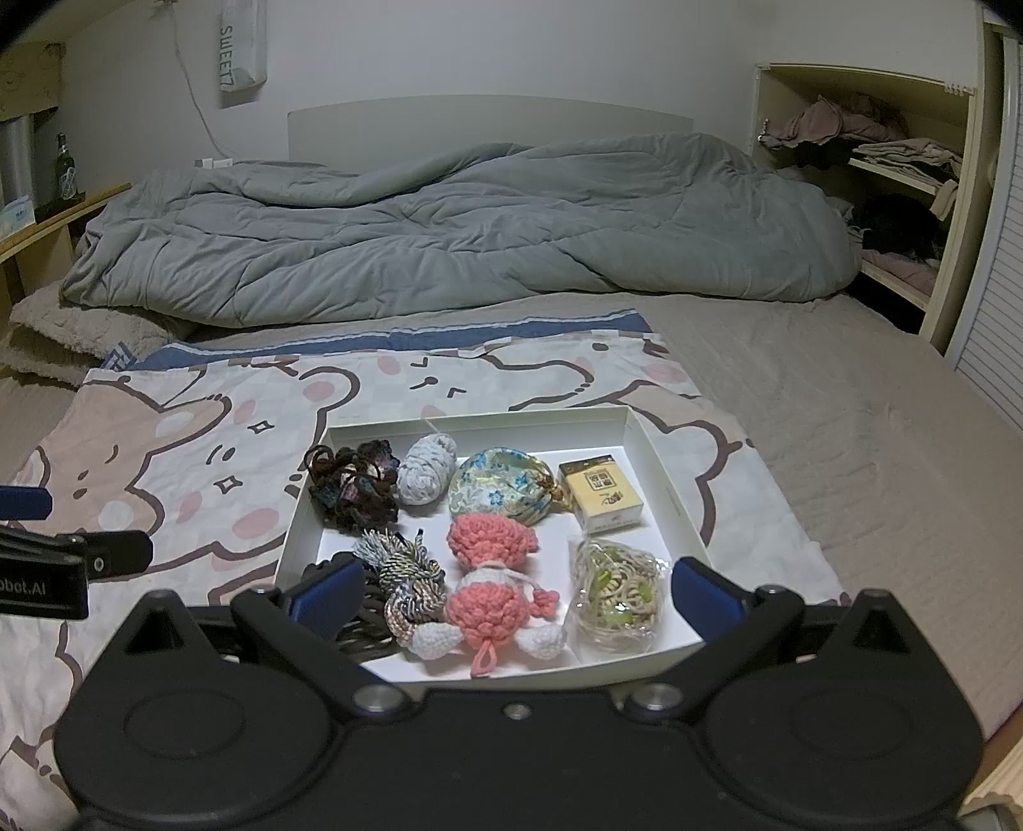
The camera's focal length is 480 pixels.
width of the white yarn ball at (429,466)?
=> Somewhere near 4.6cm.
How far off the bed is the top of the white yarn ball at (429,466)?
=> Its top is 4.1cm up.
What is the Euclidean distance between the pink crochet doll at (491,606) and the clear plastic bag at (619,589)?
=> Somewhere around 9.2cm.
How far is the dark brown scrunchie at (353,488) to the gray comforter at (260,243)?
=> My estimate is 68.7cm.
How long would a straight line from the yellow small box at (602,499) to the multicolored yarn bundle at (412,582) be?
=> About 17.5cm, straight-line.
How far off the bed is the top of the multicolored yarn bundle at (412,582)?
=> Its top is 4.6cm up.
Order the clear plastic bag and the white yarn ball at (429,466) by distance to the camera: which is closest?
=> The clear plastic bag is closer.
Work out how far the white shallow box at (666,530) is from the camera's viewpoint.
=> About 39.5cm.
